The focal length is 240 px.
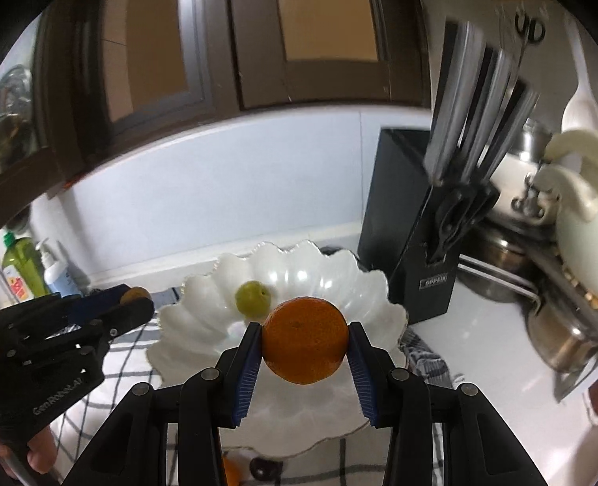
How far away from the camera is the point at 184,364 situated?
235 millimetres

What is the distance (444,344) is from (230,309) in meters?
0.296

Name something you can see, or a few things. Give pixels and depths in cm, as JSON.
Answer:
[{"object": "green plum", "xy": [253, 299], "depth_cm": 30.4}, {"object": "dark fruit", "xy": [263, 466], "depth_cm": 14.5}, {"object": "bowl", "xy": [363, 290], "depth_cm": 28.7}, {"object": "black knife block", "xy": [419, 227], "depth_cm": 21.0}]

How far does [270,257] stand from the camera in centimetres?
35.6

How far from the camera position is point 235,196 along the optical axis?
1.192ft

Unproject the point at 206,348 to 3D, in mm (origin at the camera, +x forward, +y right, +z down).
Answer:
(275, -120, 133)

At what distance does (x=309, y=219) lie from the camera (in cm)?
40.5

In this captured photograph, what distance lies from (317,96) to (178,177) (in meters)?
0.259

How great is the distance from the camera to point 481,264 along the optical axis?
266mm

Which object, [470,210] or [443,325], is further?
[443,325]

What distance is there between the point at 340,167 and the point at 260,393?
13.04 inches

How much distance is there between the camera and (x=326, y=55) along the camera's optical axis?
1.078 ft

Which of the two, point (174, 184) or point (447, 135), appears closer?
point (447, 135)

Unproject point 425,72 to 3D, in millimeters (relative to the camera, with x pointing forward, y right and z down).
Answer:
(341, 242, -341)

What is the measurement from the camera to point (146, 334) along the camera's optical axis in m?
0.313

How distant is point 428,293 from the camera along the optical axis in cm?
26.4

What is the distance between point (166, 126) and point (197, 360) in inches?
16.71

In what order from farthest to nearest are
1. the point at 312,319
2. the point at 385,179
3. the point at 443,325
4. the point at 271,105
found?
the point at 271,105 > the point at 443,325 > the point at 385,179 > the point at 312,319
